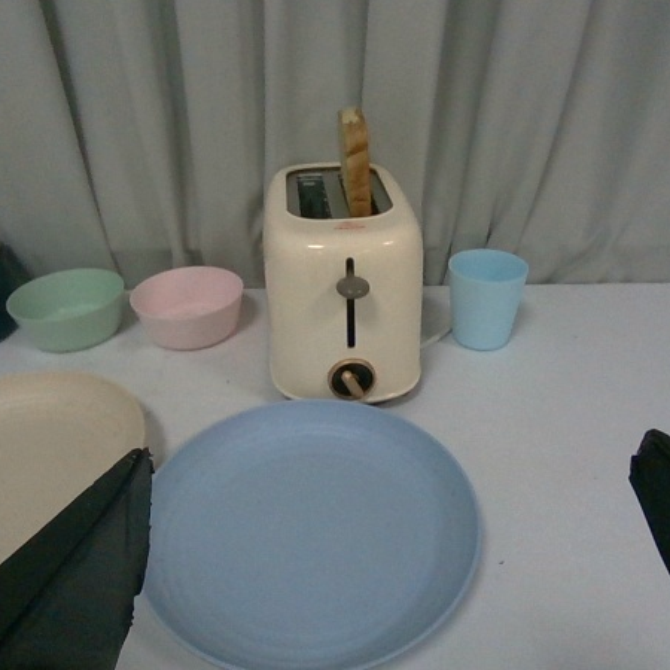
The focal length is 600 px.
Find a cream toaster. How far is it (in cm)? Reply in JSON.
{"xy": [341, 274], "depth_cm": 44.9}
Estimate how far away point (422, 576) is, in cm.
37.1
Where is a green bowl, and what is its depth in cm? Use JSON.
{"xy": [67, 298], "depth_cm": 68.2}
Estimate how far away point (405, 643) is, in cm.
32.2
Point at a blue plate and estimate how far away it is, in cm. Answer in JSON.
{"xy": [314, 524], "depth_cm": 41.0}
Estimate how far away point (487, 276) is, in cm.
61.3
